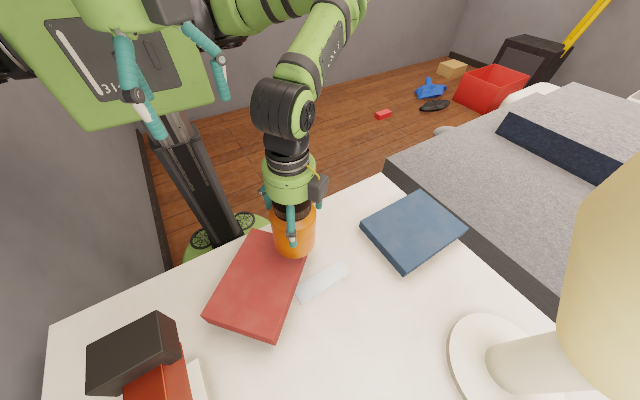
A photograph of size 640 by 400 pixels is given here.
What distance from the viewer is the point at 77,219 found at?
753 mm

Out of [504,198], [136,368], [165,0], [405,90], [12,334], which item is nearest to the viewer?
[165,0]

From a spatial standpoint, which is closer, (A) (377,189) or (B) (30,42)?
(B) (30,42)

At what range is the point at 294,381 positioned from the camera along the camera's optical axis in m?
0.39

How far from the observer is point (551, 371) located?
29.3cm

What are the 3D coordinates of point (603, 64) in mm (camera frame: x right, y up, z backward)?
(3177, 1518, -2591)

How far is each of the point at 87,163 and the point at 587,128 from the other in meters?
2.38

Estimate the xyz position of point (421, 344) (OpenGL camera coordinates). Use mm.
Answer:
(190, -271, -433)

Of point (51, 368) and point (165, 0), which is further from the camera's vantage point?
point (51, 368)

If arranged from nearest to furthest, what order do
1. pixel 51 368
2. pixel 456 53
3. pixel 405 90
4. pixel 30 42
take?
1. pixel 30 42
2. pixel 51 368
3. pixel 405 90
4. pixel 456 53

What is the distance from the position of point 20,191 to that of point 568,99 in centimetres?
247.3

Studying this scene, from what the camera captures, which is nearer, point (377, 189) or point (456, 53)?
point (377, 189)

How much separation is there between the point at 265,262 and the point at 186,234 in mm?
1329

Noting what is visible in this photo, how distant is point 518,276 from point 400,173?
24.24 inches

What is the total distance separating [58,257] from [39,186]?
223 millimetres

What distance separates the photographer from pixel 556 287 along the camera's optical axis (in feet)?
2.58

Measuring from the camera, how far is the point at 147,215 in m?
1.42

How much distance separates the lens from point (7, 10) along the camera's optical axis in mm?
339

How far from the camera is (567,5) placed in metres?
2.64

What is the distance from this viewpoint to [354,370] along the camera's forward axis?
1.329ft

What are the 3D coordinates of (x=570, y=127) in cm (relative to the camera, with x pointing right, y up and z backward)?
(129.0, 37.3, -119.1)

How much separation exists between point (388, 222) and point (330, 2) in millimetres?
448

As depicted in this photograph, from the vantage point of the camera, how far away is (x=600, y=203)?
18.3 centimetres
